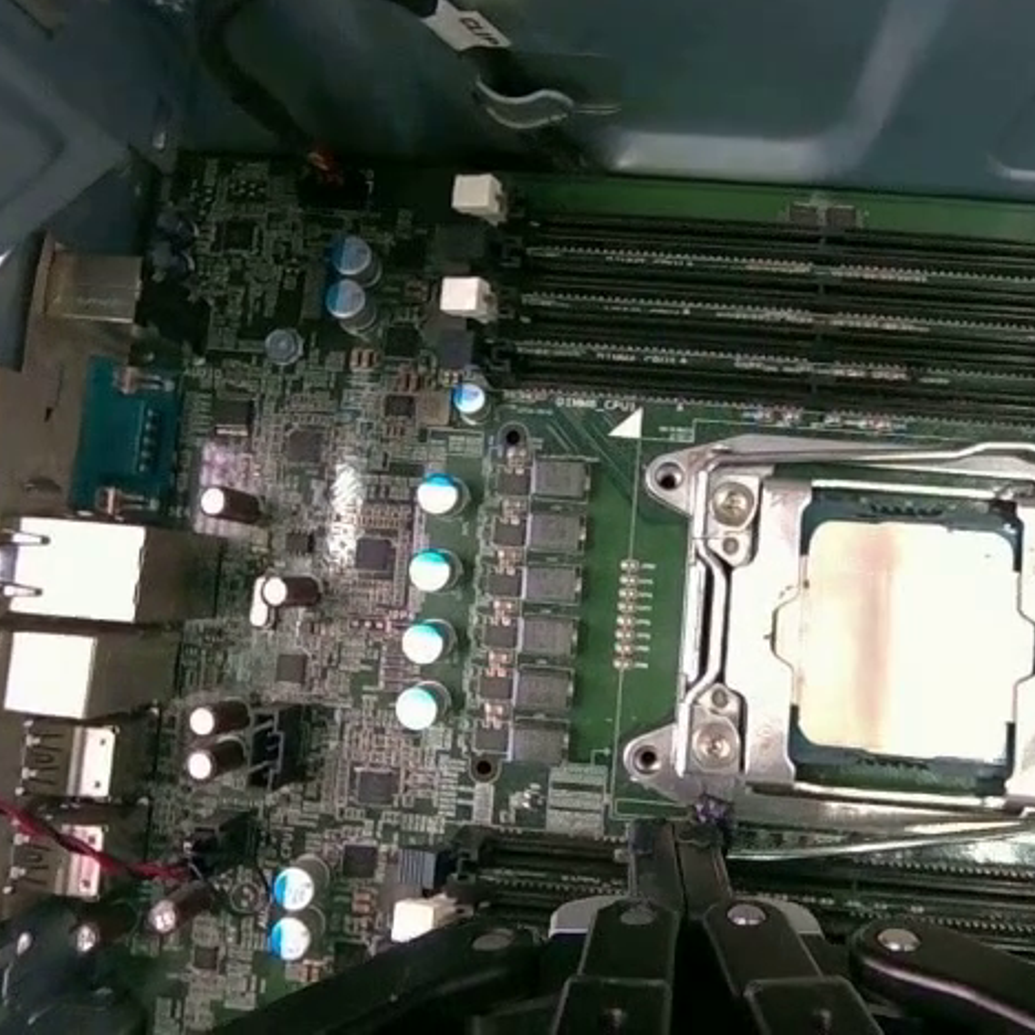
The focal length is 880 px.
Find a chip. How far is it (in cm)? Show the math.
Position in the image: (545, 635)
Edges: (520, 636), (576, 636)
Apparent span = 576 - 520 = 56 px
Actual span ≈ 1.1 cm
Depth = focal length * actual span / apparent span = 880 * 1.1 / 56 = 17.3 cm
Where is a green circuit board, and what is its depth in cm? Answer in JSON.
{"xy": [335, 436], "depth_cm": 18.2}
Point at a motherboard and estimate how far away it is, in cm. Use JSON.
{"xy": [569, 472], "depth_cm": 17.2}
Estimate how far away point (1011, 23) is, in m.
0.131
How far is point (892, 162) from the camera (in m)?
0.174
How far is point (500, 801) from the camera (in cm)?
17.4
